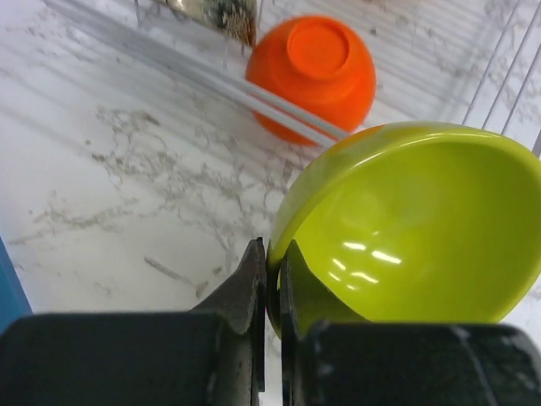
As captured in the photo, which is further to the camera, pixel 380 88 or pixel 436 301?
pixel 380 88

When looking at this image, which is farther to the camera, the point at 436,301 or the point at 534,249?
the point at 436,301

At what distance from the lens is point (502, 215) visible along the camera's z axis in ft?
0.481

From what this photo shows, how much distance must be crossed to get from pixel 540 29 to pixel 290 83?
285 mm

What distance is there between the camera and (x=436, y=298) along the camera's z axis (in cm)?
16.7

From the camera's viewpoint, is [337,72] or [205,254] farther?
[205,254]

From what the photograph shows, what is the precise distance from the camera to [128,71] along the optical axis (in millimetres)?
350

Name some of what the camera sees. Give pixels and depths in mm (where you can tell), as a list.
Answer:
- dish rack [256,93]
- red-orange bowl [316,70]: 262 mm
- yellow-green bowl [423,229]: 169 mm

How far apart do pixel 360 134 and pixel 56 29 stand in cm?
35.9

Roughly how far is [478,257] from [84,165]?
12.67 inches

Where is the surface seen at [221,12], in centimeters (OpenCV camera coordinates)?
(-3.2, -12.5, 23.9)

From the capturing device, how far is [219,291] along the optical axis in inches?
3.64

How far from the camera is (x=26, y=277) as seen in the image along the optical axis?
12.68 inches

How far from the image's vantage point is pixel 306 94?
267mm

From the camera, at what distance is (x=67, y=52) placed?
0.353m

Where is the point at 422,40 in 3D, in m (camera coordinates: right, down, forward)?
(0.150, -0.160, 0.354)

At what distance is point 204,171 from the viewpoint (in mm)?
335

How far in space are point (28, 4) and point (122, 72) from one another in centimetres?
12.0
